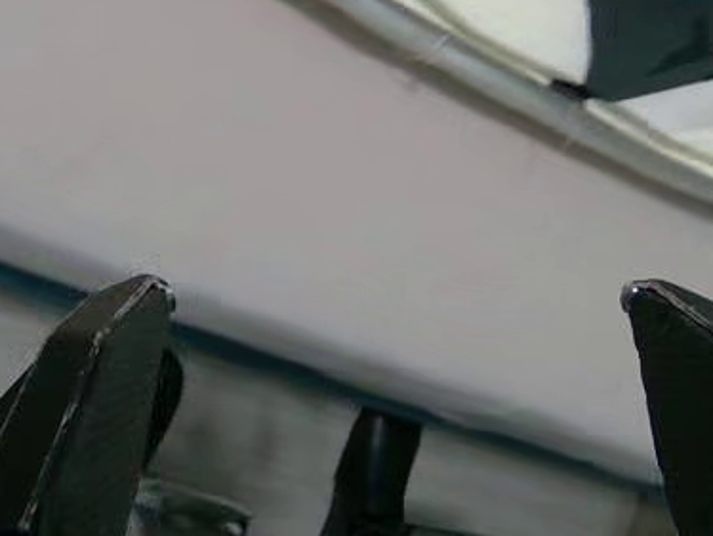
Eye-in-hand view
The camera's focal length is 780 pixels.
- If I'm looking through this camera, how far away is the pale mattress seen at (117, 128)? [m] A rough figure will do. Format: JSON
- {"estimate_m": 0.28}
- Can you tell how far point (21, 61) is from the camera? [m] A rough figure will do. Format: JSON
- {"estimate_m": 0.27}
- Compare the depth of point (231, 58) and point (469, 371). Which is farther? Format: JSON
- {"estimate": "point (469, 371)"}
